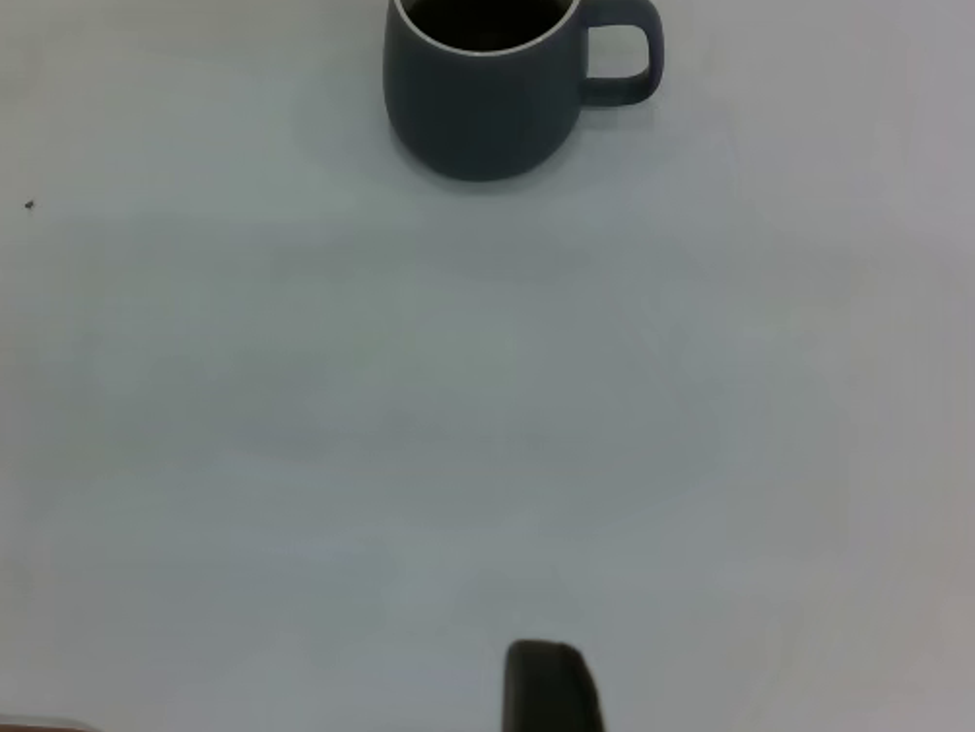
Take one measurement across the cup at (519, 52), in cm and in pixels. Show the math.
Real size ≈ 13.6 cm
Opposite edges: (385, 52), (663, 52)
Size in the image = 663 - 385 = 278 px
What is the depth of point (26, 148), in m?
0.604
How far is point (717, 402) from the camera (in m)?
0.523
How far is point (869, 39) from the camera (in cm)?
60.9
